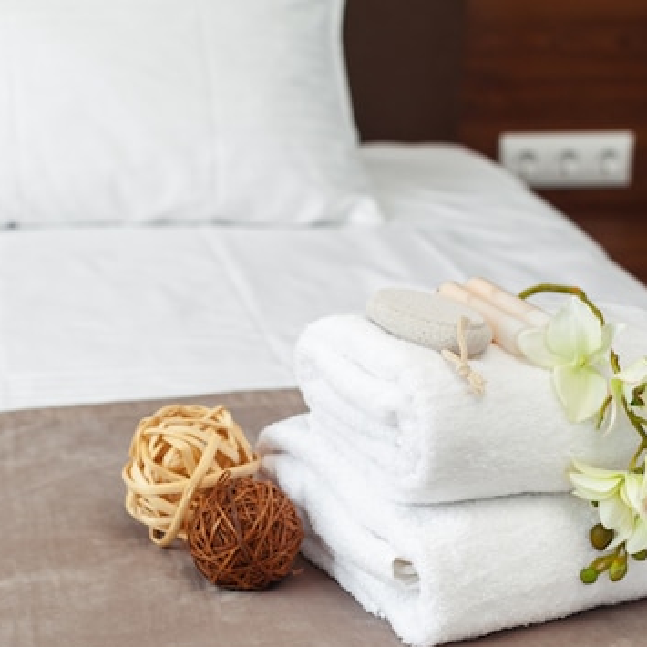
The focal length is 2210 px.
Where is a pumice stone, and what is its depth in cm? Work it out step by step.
Position in the image: (429, 319)
Endpoints: (369, 301), (489, 338)
Apparent size = √((489 - 369)² + (338 - 301)²) = 126 px
Physical size ≈ 9.1 cm
Distance from the camera = focal length × physical size / apparent size = 2210 × 9.1 / 126 = 159.6 cm
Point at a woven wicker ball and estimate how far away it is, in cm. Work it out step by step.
Position in the image: (181, 465)
Endpoints: (135, 518), (226, 410)
Apparent size = √((226 - 135)² + (518 - 410)²) = 141 px
Physical size ≈ 10.6 cm
Distance from the camera = focal length × physical size / apparent size = 2210 × 10.6 / 141 = 166.1 cm
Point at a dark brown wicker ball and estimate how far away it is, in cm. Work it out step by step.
Position in the image: (245, 533)
Endpoints: (205, 491), (285, 576)
Apparent size = √((285 - 205)² + (576 - 491)²) = 117 px
Physical size ≈ 8.5 cm
Distance from the camera = focal length × physical size / apparent size = 2210 × 8.5 / 117 = 160.6 cm
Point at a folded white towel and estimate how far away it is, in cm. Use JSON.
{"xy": [494, 547], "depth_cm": 154.6}
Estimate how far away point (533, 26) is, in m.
3.066
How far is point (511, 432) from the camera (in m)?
1.538
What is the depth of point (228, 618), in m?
1.581
